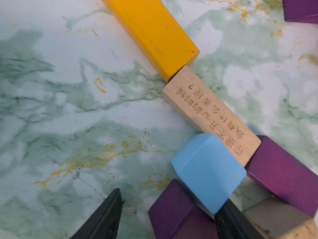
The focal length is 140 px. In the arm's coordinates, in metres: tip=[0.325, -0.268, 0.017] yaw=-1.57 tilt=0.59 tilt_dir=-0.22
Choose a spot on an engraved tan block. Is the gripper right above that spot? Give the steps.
Engraved tan block: at (211, 116)
Where the gripper would land: (165, 195)
Offset right in the image ≈ 0.032 m
Offset up in the image ≈ 0.050 m
Image right, in the arm's axes = (cos(yaw), sin(yaw)) = (cos(-1.57), sin(-1.57)) = (0.001, -1.000)
Image up, in the arm's axes = (-sin(yaw), cos(yaw)) = (1.000, 0.001)
Move = offset right · image right + offset up · image up = 0.032 · (0.001, -1.000) + 0.050 · (1.000, 0.001) = (0.050, -0.032) m
Goal = tip + move = (0.325, -0.268) + (0.050, -0.032) = (0.375, -0.300) m
Distance to move = √(0.050² + (-0.032)²) = 0.059 m
Lined up (within 0.02 m)? 0.059 ≥ 0.02, so no
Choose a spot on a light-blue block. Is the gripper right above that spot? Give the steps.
Light-blue block: at (207, 170)
Where the gripper would land: (165, 195)
Offset right in the image ≈ 0.023 m
Offset up in the image ≈ 0.019 m
Image right, in the arm's axes = (cos(yaw), sin(yaw)) = (cos(-1.57), sin(-1.57)) = (0.001, -1.000)
Image up, in the arm's axes = (-sin(yaw), cos(yaw)) = (1.000, 0.001)
Move = offset right · image right + offset up · image up = 0.023 · (0.001, -1.000) + 0.019 · (1.000, 0.001) = (0.019, -0.023) m
Goal = tip + move = (0.325, -0.268) + (0.019, -0.023) = (0.344, -0.291) m
Distance to move = √(0.019² + (-0.023)²) = 0.030 m
Lined up (within 0.02 m)? 0.030 ≥ 0.02, so no
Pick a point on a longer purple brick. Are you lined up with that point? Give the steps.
Longer purple brick: at (286, 175)
Where the gripper would land: (165, 195)
Offset right in the image ≈ 0.088 m
Offset up in the image ≈ 0.011 m
Image right, in the arm's axes = (cos(yaw), sin(yaw)) = (cos(-1.57), sin(-1.57)) = (0.001, -1.000)
Image up, in the arm's axes = (-sin(yaw), cos(yaw)) = (1.000, 0.001)
Move = offset right · image right + offset up · image up = 0.088 · (0.001, -1.000) + 0.011 · (1.000, 0.001) = (0.011, -0.088) m
Goal = tip + move = (0.325, -0.268) + (0.011, -0.088) = (0.336, -0.356) m
Distance to move = √(0.011² + (-0.088)²) = 0.089 m
Lined up (within 0.02 m)? 0.089 ≥ 0.02, so no
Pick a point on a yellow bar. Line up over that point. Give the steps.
Yellow bar: at (153, 32)
Where the gripper would land: (165, 195)
Offset right in the image ≈ -0.009 m
Offset up in the image ≈ 0.104 m
Image right, in the arm's axes = (cos(yaw), sin(yaw)) = (cos(-1.57), sin(-1.57)) = (0.001, -1.000)
Image up, in the arm's axes = (-sin(yaw), cos(yaw)) = (1.000, 0.001)
Move = offset right · image right + offset up · image up = -0.009 · (0.001, -1.000) + 0.104 · (1.000, 0.001) = (0.104, 0.009) m
Goal = tip + move = (0.325, -0.268) + (0.104, 0.009) = (0.429, -0.259) m
Distance to move = √(0.104² + 0.009²) = 0.104 m
Already lined up (within 0.02 m)? 0.104 ≥ 0.02, so no
